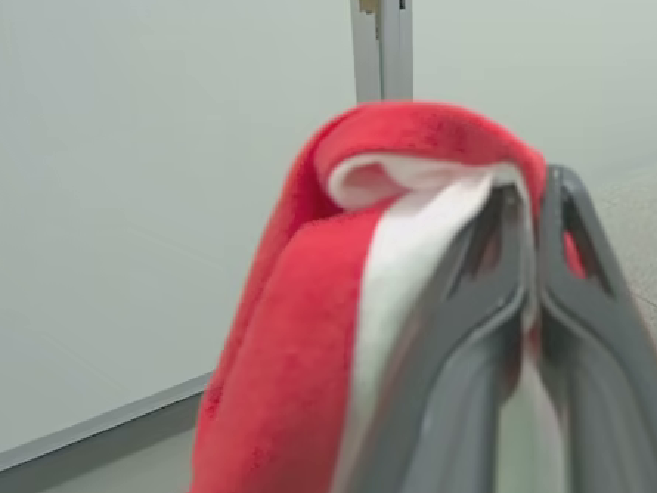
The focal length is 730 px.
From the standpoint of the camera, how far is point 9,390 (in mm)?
811

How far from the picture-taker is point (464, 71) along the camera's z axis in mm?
898

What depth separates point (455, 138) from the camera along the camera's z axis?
0.087 meters

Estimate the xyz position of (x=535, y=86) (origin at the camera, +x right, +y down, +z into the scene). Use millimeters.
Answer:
(279, -218, 955)

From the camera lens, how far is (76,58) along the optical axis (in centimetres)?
71.0

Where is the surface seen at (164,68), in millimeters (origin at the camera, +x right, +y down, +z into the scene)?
(-156, -174, 746)

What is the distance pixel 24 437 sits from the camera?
2.755 feet

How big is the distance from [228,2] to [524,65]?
0.406 meters

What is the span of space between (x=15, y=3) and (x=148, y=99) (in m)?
0.139

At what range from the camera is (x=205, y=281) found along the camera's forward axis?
0.860 meters

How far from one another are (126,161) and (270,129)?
14.7 cm

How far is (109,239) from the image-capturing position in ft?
2.603

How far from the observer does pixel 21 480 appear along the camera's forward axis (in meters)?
0.904

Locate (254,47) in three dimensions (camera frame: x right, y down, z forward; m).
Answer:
(-0.076, -0.207, 0.777)

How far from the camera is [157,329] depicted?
85.8cm

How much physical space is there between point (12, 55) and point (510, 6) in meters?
0.552

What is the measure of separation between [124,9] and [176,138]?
13.5 cm

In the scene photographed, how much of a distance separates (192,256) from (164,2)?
269mm
